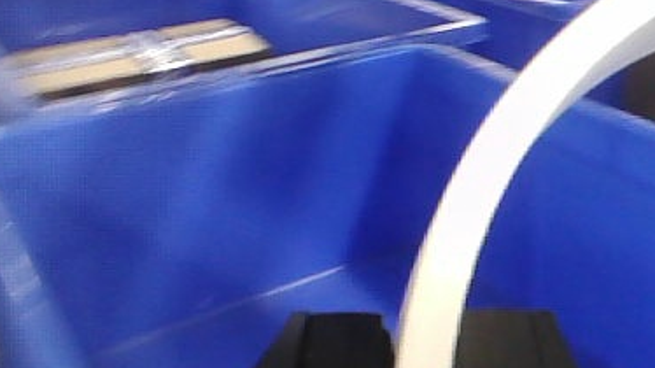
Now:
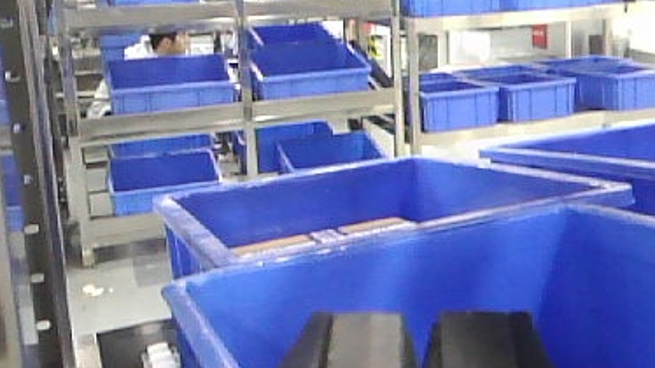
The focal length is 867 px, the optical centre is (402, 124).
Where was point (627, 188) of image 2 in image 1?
[480, 22]
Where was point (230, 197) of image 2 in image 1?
out of view
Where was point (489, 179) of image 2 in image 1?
out of view
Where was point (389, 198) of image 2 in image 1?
out of view
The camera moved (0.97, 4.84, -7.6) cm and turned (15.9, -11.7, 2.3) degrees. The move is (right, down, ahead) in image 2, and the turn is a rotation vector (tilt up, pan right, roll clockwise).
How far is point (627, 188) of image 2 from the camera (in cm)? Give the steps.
Same point in image 1: (480, 22)
Lens distortion: small
Without the rotation = (480, 22) rotated by (-15.9, 11.7, -2.3) degrees = (667, 259)
Parallax in y = 259 - 188 = 71 px
Pixels from centre = 259 - 124 = 135 px
Depth = (focal length × move down - pixels from centre × move ahead) / parallax = (867 × 4.84 - 135 × (-7.6)) / 71 = (4196.28 - (-1026)) / 71 = 5222.28 / 71 = 73.6 cm
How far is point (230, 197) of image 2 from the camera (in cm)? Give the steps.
Same point in image 1: out of view, so can't triangulate
Estimated depth ≈ 102.0 cm
